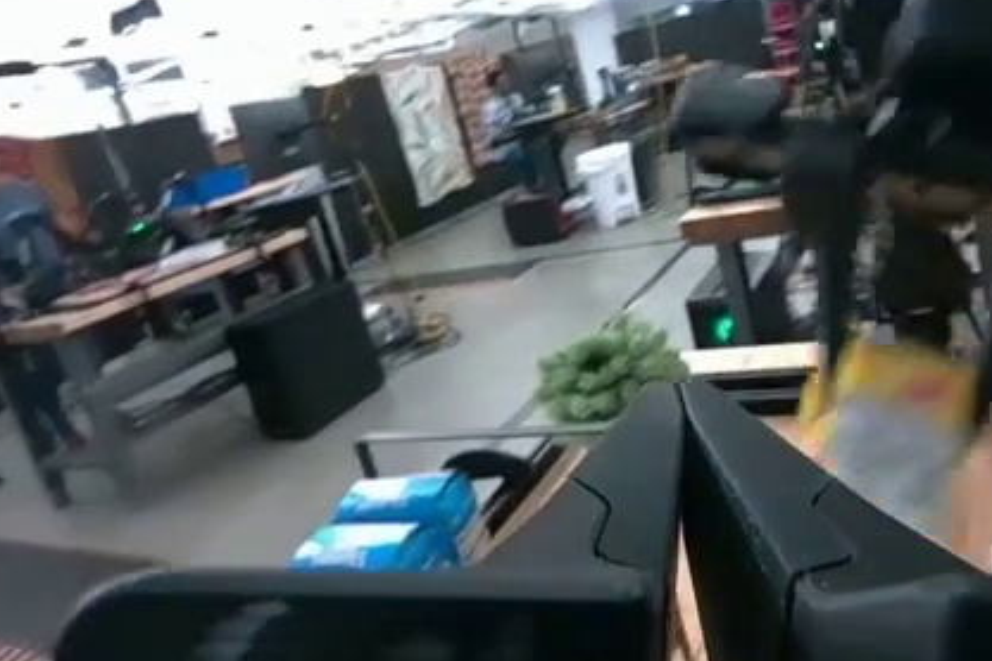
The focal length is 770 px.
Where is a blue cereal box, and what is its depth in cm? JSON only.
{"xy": [379, 548], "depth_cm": 39.3}
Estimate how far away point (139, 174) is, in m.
4.076
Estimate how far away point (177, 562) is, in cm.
267.9
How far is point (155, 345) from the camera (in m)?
3.651
